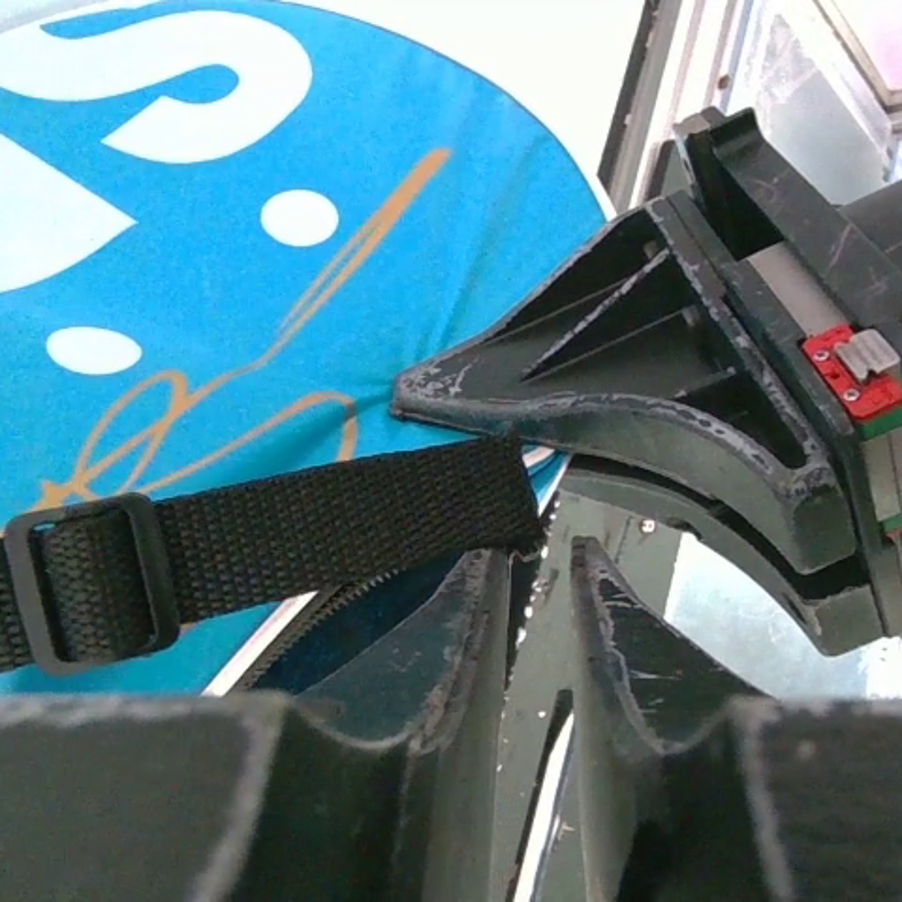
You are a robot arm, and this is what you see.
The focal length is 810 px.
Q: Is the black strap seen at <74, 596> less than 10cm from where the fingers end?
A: Yes
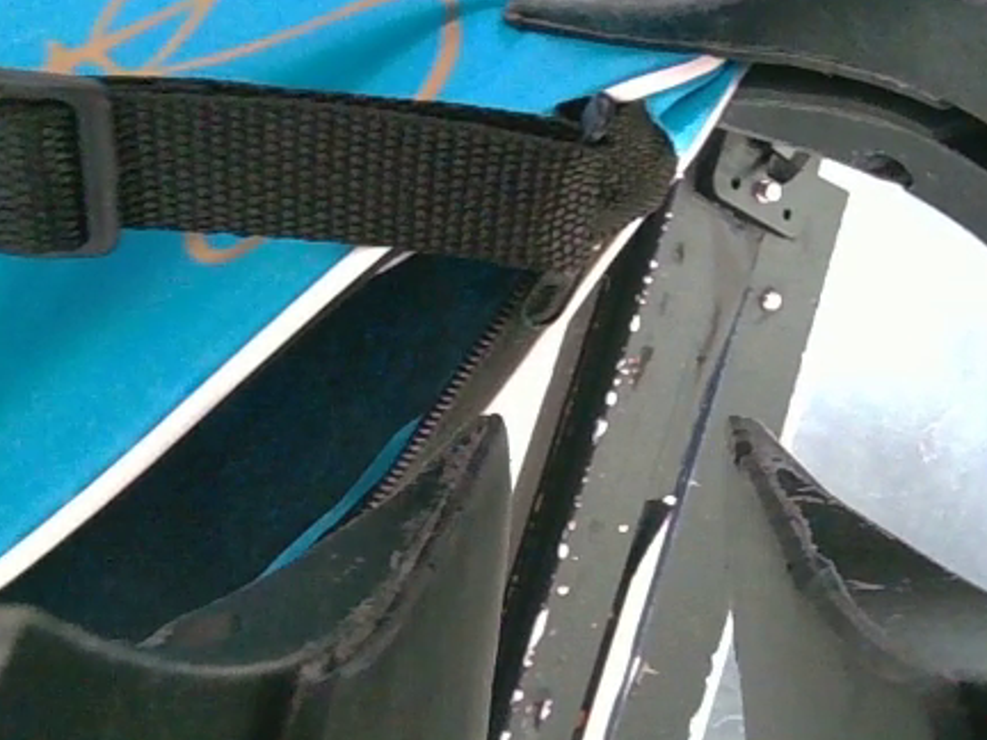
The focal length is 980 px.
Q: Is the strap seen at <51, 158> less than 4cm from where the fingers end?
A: No
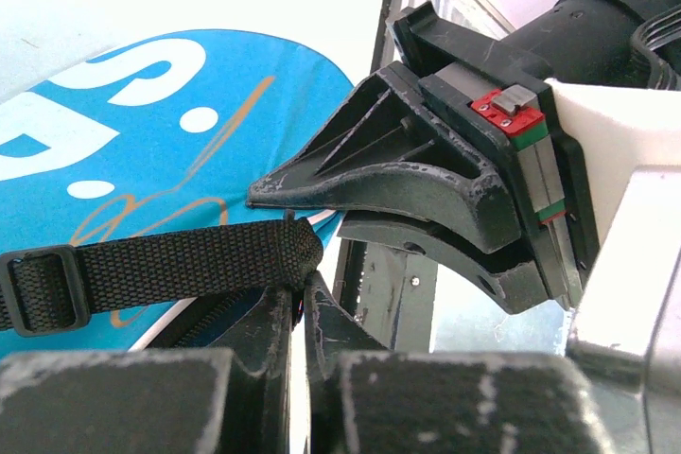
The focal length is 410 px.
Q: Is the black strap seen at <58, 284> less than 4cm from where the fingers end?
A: No
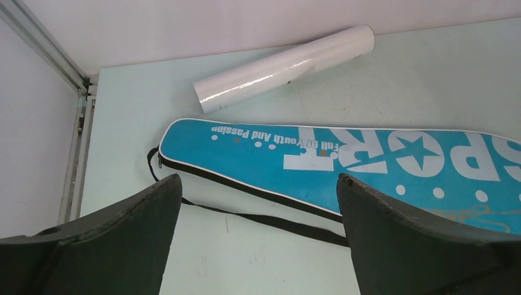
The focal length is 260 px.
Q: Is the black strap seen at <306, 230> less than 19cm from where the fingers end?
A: No
